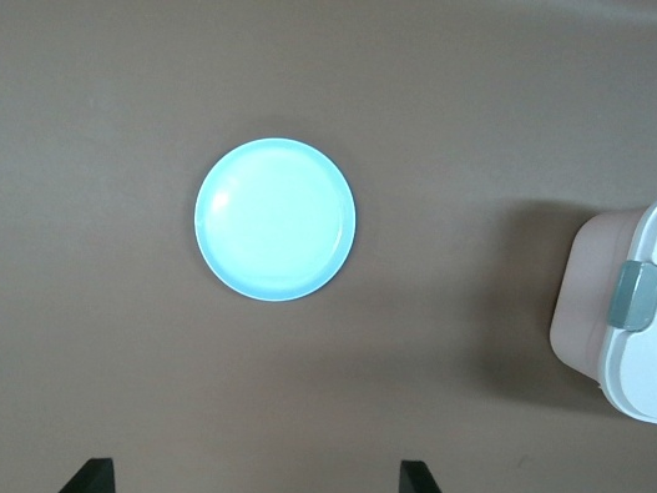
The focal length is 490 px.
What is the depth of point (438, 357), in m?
0.61
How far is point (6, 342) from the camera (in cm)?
58.0
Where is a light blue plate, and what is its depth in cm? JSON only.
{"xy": [276, 209], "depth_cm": 56.8}
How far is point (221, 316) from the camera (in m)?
0.59
